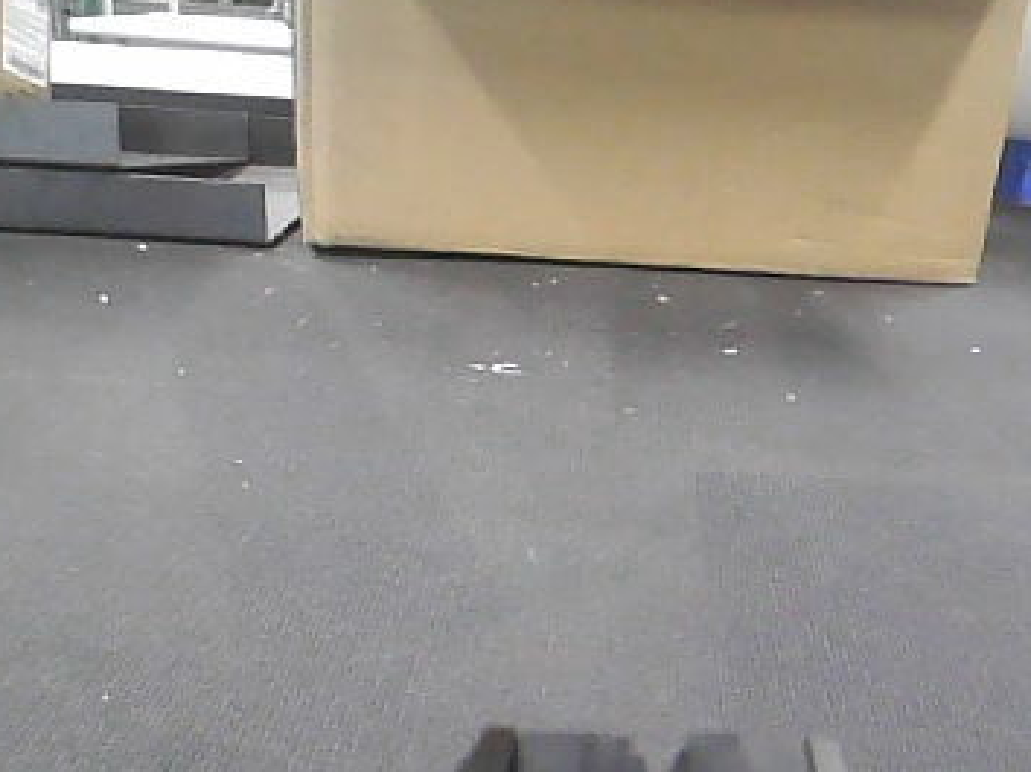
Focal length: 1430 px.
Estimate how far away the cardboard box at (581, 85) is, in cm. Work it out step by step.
Physical size ≈ 44.9 cm
Edges: (301, 85), (1012, 85)
Size in pixels = 1012 - 301 = 711 px
Depth = focal length * physical size / size in pixels = 1430 * 44.9 / 711 = 90.3 cm
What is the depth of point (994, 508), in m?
0.590
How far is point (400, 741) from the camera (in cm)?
39.3
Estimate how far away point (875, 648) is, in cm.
46.6
